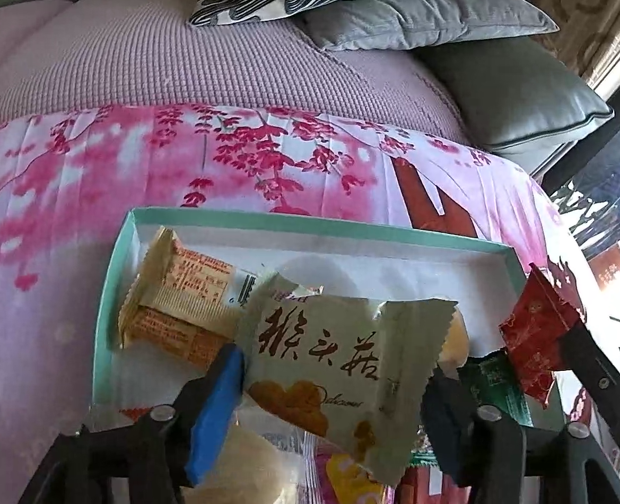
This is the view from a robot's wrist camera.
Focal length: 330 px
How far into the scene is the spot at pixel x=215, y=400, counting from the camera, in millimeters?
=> From the viewpoint of this photo, the spot at pixel x=215, y=400 is 83 mm away.
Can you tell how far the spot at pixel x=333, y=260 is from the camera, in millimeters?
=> The depth of the spot at pixel x=333, y=260 is 212 mm.
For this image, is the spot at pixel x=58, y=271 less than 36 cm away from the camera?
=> Yes.
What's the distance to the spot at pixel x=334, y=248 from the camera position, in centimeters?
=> The camera is separated from the spot at pixel x=334, y=248 by 21.1 cm.
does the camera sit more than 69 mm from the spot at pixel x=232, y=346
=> Yes.
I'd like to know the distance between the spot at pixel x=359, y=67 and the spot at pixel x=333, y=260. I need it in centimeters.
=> Between the spot at pixel x=359, y=67 and the spot at pixel x=333, y=260, the distance is 29.7 cm.
